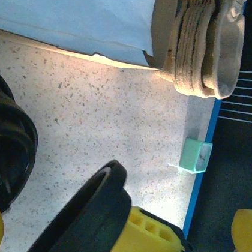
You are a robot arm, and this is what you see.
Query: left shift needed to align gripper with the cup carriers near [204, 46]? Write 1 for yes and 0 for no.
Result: 0
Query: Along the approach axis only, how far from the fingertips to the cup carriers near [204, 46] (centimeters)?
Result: 19.5 centimeters
